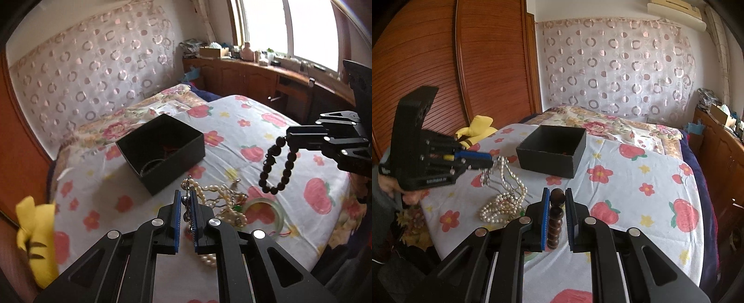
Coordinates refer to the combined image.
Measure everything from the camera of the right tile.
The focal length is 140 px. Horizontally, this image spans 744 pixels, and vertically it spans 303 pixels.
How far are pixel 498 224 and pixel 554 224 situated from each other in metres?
0.145

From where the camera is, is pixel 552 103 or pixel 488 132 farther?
pixel 552 103

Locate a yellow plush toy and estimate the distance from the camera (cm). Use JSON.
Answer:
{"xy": [476, 131], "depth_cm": 70.4}

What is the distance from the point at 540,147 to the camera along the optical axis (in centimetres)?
39.6

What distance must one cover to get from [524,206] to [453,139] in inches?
6.69

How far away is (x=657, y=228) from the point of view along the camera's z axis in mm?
171

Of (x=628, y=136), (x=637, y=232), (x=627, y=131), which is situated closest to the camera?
(x=637, y=232)

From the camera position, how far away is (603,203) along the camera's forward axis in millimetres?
233

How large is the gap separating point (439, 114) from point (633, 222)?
1.029 meters

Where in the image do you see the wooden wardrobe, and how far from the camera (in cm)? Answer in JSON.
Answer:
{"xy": [465, 70], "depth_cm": 66.2}

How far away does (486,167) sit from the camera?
192 millimetres

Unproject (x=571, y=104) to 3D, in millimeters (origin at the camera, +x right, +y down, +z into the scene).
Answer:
(225, -832, 2190)

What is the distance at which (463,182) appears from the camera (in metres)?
0.298

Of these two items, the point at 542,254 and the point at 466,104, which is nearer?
the point at 542,254

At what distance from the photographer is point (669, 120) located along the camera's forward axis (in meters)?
1.525

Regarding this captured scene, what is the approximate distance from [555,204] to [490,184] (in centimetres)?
23.0

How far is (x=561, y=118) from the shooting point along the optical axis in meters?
1.262

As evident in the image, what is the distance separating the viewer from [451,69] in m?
0.594

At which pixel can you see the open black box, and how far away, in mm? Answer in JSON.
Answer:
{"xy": [544, 161], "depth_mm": 288}

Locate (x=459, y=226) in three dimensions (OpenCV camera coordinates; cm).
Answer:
(-18.2, 12.9, 19.6)

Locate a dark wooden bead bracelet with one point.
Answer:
(556, 216)
